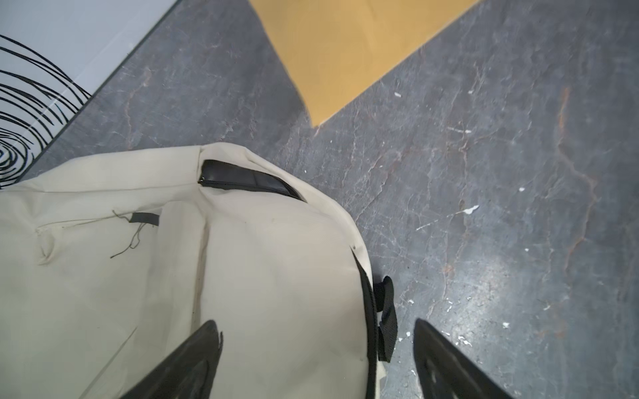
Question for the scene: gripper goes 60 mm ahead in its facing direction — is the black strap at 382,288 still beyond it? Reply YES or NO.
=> YES
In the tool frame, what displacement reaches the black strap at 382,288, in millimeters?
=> 62 mm to the right, 76 mm down, 92 mm forward
